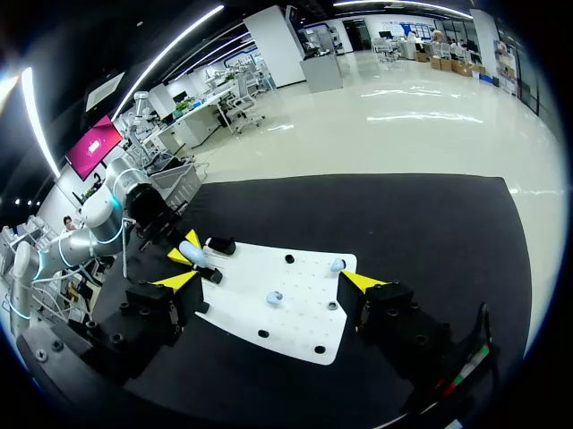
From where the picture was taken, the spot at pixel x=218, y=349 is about twenty-two centimetres away.
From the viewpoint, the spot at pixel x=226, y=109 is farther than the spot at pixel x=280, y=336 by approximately three hundred eight centimetres.
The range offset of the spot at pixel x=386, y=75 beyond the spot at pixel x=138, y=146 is sixty centimetres.
